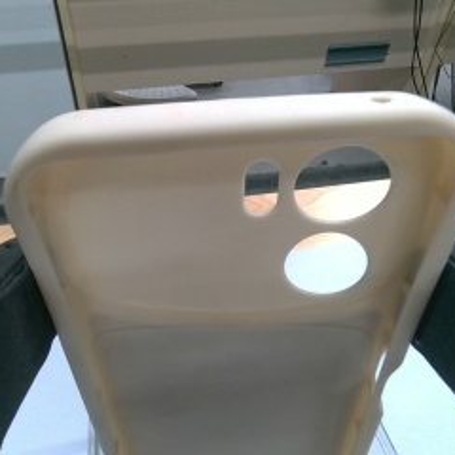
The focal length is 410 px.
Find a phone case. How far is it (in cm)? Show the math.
Location: (239, 275)
Endpoints: (39, 283), (441, 271)
Size in pixels = √((441 - 39)² + (283 - 271)²) = 402 px
Physical size ≈ 7.5 cm
Depth = focal length × physical size / size in pixels = 410 × 7.5 / 402 = 7.6 cm
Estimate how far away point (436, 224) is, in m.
0.071
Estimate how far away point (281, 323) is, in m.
0.088
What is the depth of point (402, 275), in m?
0.081
